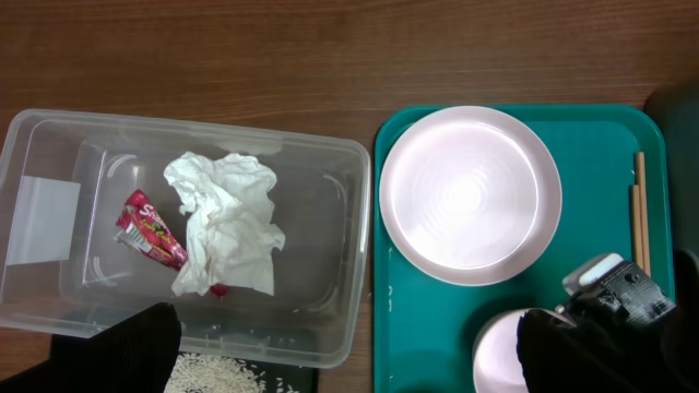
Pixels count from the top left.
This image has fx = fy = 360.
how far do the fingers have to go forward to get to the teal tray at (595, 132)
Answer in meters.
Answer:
about 0.309 meters
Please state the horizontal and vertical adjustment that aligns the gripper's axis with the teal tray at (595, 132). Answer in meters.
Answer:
right 0.270 meters and down 0.034 meters
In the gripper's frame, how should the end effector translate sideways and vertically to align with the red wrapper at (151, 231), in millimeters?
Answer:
left 198 millimeters and down 113 millimeters
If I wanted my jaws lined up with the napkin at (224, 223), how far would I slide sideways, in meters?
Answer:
left 0.116 meters
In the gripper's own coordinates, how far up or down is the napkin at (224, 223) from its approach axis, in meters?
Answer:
down 0.093 meters
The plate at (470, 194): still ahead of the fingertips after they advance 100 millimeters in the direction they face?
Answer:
yes
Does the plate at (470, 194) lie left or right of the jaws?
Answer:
right
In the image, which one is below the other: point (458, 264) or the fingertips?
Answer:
the fingertips
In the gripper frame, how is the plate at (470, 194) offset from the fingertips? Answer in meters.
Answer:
right 0.129 meters, down 0.094 meters and forward 0.276 meters
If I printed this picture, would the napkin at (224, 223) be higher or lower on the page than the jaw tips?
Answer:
higher
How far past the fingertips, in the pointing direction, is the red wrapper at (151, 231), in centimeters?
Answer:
about 22.9 centimeters
